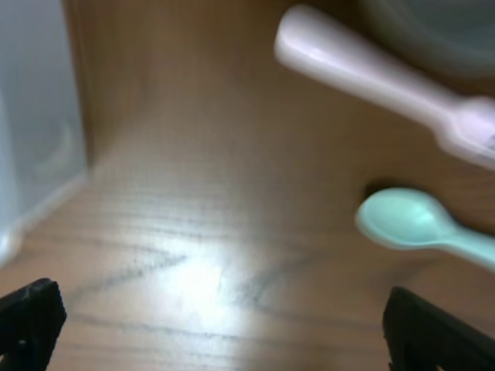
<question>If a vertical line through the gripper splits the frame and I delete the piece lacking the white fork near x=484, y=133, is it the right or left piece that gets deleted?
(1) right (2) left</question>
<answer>2</answer>
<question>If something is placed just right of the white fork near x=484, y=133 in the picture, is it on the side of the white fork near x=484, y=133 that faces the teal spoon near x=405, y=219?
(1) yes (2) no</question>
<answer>2</answer>
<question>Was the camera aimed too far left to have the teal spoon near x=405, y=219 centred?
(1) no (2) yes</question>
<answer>2</answer>
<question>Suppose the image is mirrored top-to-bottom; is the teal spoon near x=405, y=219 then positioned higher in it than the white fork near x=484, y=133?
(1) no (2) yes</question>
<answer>2</answer>
